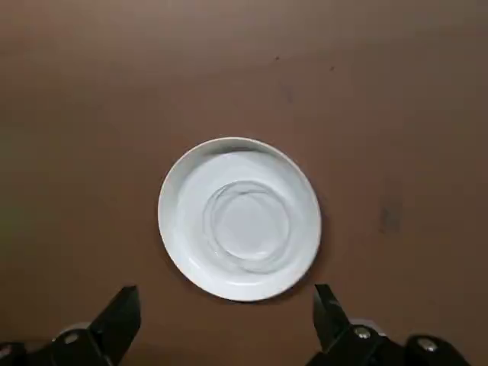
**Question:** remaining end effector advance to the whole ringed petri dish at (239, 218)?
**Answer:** Roughly 18.3 centimetres ahead of the tips.

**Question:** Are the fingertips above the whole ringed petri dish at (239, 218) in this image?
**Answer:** No.

